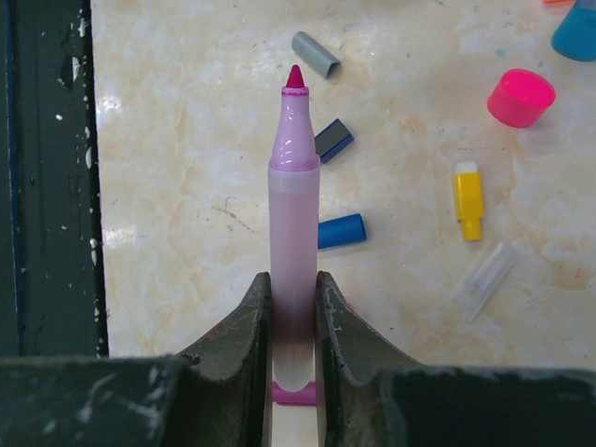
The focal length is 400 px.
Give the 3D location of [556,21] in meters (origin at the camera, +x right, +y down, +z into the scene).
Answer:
(0.137, -0.107, 0.208)

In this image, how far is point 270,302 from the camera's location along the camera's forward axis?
11.6 centimetres

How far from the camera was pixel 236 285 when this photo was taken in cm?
24.6

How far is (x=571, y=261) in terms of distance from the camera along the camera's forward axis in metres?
0.200

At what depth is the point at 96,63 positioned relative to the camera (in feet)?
0.927

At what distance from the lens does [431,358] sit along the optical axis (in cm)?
21.5

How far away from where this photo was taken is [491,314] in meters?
0.208

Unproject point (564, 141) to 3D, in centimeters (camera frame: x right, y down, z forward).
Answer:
(13.9, -4.3, 20.4)

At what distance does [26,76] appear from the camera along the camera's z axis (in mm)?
295

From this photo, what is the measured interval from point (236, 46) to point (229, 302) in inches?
6.32

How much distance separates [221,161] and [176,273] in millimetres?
76

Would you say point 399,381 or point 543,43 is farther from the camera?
point 543,43

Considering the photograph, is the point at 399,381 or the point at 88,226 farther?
the point at 88,226

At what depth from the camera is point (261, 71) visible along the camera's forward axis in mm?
250

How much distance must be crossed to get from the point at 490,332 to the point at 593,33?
15.3 cm

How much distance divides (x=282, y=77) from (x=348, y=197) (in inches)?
3.35

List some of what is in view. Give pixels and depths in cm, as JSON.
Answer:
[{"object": "uncapped pen", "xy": [293, 200], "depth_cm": 10.7}]

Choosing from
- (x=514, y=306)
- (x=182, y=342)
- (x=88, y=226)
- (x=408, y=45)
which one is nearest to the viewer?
(x=514, y=306)
